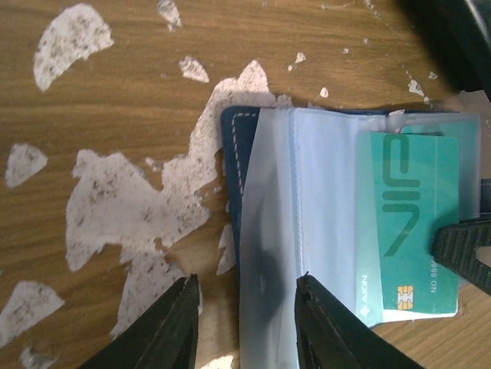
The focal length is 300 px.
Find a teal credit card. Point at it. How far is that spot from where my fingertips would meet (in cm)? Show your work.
Where the fingertips would meet: at (246, 295), depth ≈ 9.5 cm
Teal credit card: at (408, 172), depth ≈ 13.4 cm
Forward = object depth - fingertip depth = 13.4 - 9.5 = 3.9 cm
Right of the fingertips ≈ 7.3 cm
Down from the fingertips ≈ -4.1 cm
Straight-line distance = sqrt(forward^2 + right^2 + down^2) = sqrt(3.9^2 + 7.3^2 + (-4.1)^2) = 9.2 cm
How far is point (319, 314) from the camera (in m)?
0.071
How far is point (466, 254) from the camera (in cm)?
13.2
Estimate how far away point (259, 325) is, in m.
0.103
